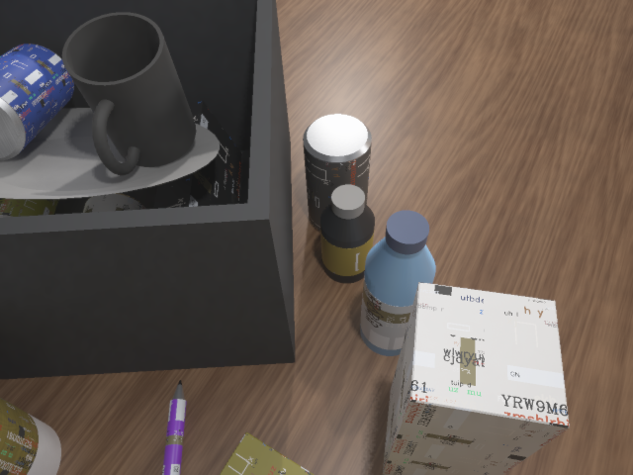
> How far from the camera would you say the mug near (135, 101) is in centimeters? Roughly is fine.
37 cm
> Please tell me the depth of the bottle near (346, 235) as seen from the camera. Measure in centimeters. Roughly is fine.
45 cm
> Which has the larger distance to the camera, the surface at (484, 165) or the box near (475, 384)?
the surface at (484, 165)
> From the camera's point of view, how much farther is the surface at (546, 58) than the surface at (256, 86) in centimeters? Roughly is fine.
37 cm
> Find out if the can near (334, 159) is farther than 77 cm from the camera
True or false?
false
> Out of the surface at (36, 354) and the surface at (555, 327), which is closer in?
the surface at (555, 327)
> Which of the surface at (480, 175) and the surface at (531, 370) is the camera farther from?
the surface at (480, 175)
